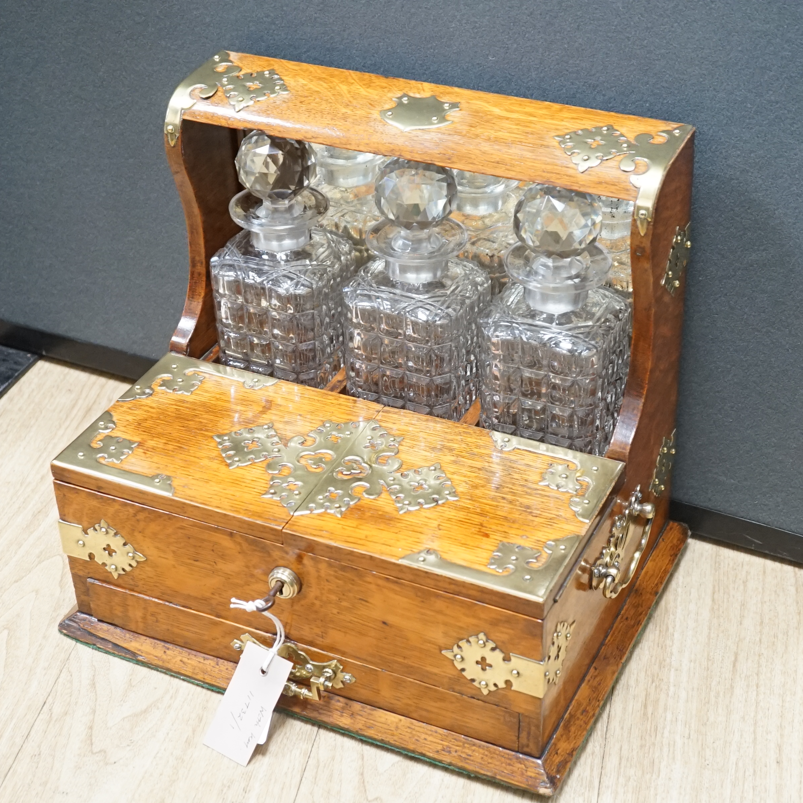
### Let me know whether the faceted glass stopper at pixel (415, 193) exceeds 0.02 m in width.
[A] Yes [B] No
A

### need width of the paper price tag at pixel (247, 705)
[A] 0.06 m [B] 0.03 m
B

### how wide the cut glass decanter at pixel (554, 330) is?
[A] 0.05 m [B] 0.18 m [C] 0.34 m [D] 0.09 m
D

